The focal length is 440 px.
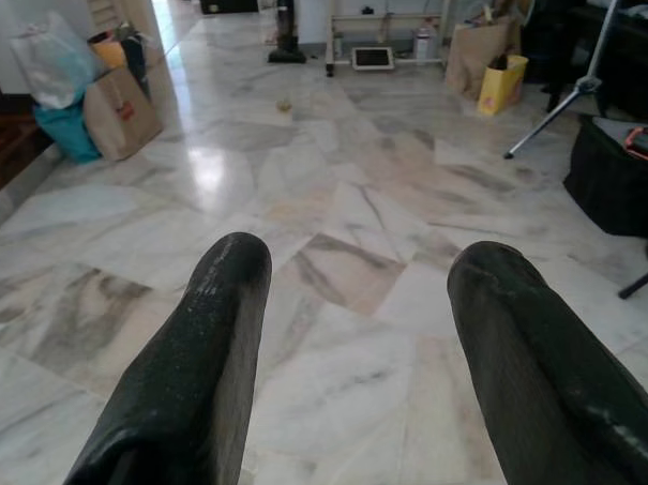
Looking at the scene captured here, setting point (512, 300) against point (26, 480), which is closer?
point (512, 300)

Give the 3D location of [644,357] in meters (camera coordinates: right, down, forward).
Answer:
(0.762, 0.273, 1.003)

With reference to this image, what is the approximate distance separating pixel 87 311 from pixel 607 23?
1.866 meters

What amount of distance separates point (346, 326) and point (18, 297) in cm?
95.4

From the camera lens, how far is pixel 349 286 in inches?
48.44

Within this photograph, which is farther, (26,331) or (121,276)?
(121,276)

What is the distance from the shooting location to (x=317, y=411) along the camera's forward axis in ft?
3.083

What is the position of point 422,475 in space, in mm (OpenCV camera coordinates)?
(193, 458, 831)

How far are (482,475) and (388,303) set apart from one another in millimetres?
471

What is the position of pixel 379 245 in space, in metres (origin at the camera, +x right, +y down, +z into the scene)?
(0.176, 0.011, 1.365)

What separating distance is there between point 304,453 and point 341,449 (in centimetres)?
7.5

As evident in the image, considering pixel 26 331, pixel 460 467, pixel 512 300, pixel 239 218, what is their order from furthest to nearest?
pixel 239 218 > pixel 26 331 > pixel 460 467 > pixel 512 300

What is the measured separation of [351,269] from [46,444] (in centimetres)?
84.3

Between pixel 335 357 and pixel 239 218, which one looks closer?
pixel 335 357

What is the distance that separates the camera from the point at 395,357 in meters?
1.038

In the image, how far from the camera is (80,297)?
123.9cm

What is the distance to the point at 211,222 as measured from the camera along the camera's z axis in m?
1.504

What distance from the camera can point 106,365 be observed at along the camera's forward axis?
1.048 m

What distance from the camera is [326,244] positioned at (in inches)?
54.40

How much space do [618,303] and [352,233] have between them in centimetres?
77.6

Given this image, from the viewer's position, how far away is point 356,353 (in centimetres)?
105.1

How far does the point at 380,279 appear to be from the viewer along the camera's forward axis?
1.244 m

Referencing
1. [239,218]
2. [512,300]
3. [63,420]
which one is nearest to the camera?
[512,300]
